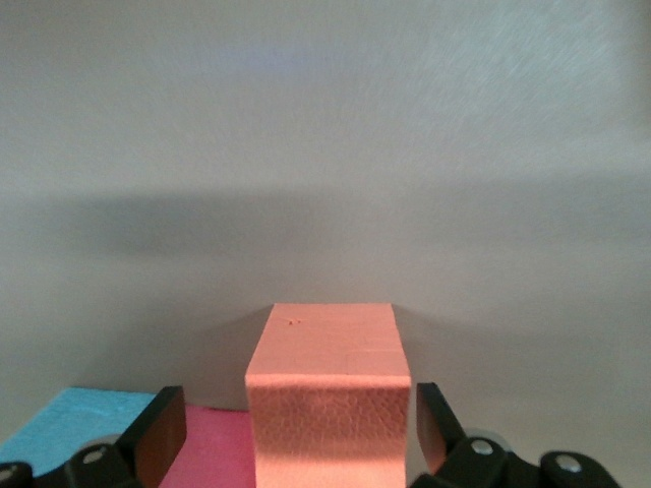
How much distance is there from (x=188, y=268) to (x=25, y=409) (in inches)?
5.62

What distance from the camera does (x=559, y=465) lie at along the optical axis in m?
0.10

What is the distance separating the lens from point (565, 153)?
17.3 centimetres

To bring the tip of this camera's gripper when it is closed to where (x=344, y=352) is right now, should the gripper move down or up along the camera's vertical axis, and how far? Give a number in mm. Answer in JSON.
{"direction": "up", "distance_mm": 18}

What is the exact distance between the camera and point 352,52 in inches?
6.61

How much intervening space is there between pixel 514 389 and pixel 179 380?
18.2 centimetres

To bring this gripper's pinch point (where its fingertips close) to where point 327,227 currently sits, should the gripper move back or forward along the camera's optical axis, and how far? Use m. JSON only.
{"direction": "forward", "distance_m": 0.026}

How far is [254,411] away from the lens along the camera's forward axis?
0.14 metres

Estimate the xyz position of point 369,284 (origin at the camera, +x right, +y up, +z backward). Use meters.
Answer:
(0.021, -0.019, -0.196)

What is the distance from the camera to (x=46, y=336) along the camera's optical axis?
218 millimetres

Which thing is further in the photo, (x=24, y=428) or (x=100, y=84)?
(x=24, y=428)

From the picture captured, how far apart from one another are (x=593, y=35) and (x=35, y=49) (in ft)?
0.79

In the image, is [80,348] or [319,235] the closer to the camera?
[319,235]

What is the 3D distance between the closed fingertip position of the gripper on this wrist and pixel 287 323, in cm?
2.9

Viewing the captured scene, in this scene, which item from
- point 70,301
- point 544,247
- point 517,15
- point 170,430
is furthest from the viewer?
point 70,301

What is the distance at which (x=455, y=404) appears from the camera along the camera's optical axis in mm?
211

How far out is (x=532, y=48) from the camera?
0.16 metres

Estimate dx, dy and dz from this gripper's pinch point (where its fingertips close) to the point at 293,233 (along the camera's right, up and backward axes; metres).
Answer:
(-0.006, 0.066, -0.027)

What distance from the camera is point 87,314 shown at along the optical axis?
0.21m

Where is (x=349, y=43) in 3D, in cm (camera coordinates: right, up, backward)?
(0.9, 8.6, -16.7)

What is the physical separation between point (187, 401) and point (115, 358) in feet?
0.15

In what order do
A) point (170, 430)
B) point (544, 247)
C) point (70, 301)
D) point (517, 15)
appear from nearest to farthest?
point (170, 430) → point (517, 15) → point (544, 247) → point (70, 301)

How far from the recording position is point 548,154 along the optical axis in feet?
0.57

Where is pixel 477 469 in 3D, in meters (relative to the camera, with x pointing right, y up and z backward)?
(0.036, -0.054, -0.095)

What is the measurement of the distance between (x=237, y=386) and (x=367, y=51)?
18.2 centimetres

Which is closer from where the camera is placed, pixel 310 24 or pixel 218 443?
pixel 310 24

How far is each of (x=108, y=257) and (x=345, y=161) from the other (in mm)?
131
